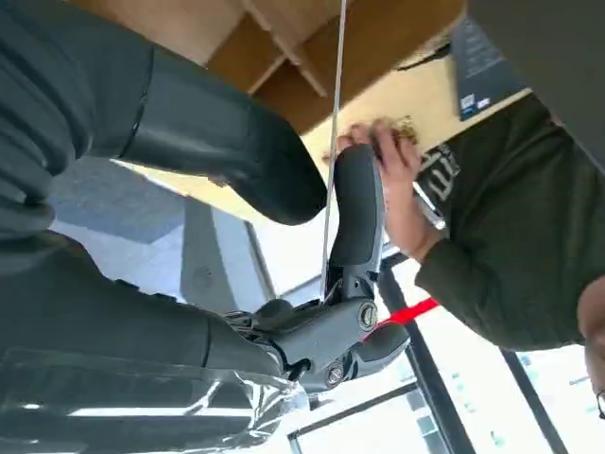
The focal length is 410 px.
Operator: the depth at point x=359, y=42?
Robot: Approximately 252 mm.
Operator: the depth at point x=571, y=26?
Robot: Approximately 240 mm.
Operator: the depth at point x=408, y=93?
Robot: Approximately 500 mm.
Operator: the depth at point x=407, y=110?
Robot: Approximately 530 mm.
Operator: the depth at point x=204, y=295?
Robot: Approximately 1361 mm.
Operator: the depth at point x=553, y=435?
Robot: Approximately 2339 mm.
